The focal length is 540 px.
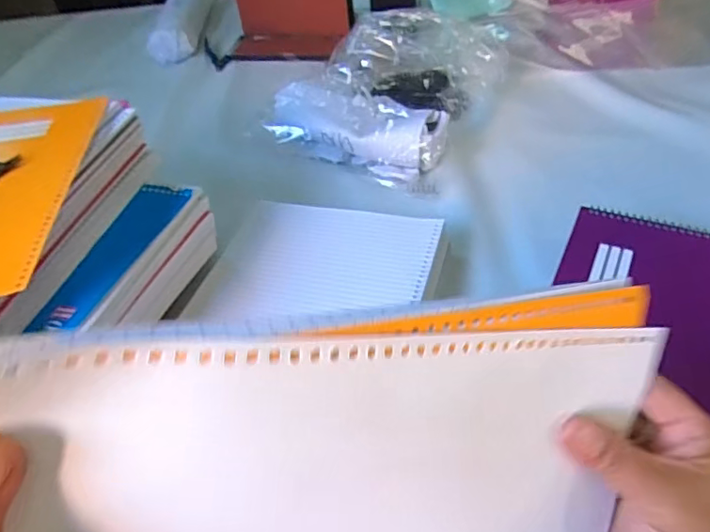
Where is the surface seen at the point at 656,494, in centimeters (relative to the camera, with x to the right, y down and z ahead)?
(12.5, 9.5, 21.9)

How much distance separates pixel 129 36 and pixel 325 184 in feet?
2.227

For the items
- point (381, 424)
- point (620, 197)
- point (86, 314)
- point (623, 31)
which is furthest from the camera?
point (623, 31)

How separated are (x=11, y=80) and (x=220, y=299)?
2.579ft

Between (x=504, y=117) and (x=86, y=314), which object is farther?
(x=504, y=117)

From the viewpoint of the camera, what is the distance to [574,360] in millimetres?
217

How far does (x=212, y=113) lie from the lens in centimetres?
79.9

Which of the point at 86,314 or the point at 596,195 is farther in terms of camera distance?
the point at 596,195

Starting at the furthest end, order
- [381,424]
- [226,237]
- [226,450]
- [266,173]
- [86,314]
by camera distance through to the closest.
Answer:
[266,173] → [226,237] → [86,314] → [381,424] → [226,450]

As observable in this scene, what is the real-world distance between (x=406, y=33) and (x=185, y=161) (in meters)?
0.321

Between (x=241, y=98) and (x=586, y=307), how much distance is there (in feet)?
2.384

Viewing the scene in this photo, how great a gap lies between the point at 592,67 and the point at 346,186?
0.466 meters

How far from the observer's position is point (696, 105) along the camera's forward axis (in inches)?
28.08

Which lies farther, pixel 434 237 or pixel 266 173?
pixel 266 173

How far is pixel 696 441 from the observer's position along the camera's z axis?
9.22 inches

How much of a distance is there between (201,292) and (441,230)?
229 millimetres

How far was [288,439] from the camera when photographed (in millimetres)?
197

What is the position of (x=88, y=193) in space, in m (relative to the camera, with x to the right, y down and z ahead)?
(-0.210, -0.058, 0.438)

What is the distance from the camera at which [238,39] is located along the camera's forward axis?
0.979 metres

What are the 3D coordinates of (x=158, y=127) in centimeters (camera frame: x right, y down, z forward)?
(-27.2, -19.2, 76.3)

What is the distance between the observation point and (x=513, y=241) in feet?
1.826

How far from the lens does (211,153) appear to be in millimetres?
682

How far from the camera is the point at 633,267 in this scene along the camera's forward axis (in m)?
0.427
